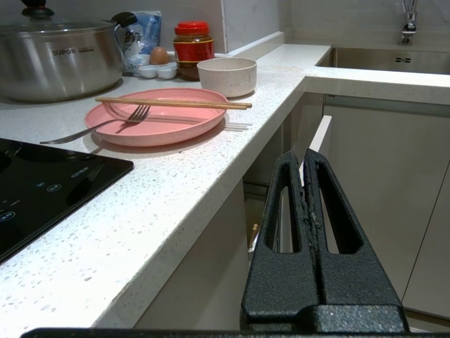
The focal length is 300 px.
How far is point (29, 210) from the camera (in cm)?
28.3
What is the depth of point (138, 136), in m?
0.37
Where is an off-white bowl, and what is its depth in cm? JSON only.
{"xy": [226, 73], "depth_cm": 54.6}
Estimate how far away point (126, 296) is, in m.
0.22
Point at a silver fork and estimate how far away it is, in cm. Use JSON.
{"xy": [138, 116], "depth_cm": 47.4}
